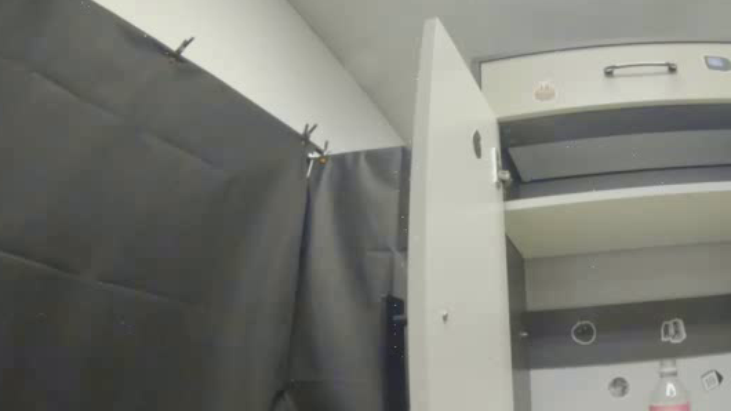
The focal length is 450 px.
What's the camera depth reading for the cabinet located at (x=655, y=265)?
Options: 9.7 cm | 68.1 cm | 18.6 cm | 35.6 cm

68.1 cm

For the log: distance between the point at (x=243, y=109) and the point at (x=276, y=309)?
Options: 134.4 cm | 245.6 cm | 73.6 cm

73.6 cm

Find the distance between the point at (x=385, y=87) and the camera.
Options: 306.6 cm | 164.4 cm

306.6 cm

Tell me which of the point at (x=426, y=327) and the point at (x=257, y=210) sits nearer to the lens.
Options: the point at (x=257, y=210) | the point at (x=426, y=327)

the point at (x=426, y=327)

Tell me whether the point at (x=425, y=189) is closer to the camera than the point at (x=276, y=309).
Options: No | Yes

Yes

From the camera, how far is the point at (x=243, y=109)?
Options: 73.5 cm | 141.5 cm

141.5 cm

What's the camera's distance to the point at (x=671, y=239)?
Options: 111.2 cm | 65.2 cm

65.2 cm

